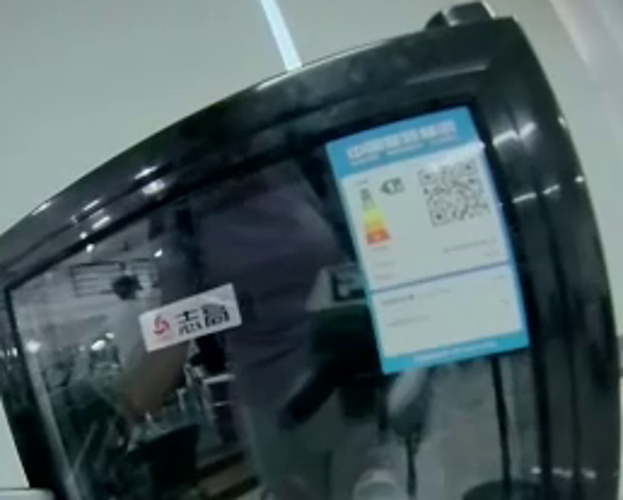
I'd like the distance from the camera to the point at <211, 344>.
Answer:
Roughly 177 mm.
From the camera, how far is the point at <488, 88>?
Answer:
169 mm.
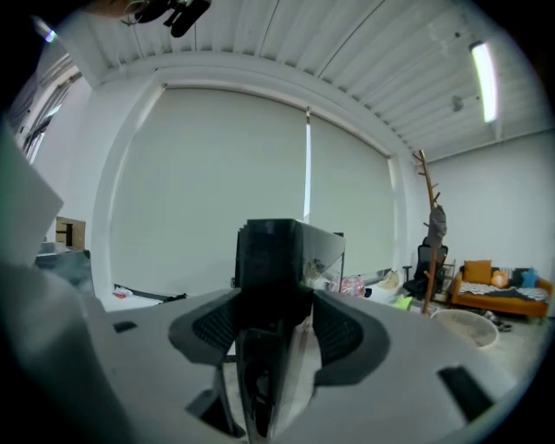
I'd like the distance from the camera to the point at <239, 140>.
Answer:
Roughly 1034 mm.
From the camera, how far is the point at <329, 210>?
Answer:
1308 mm.
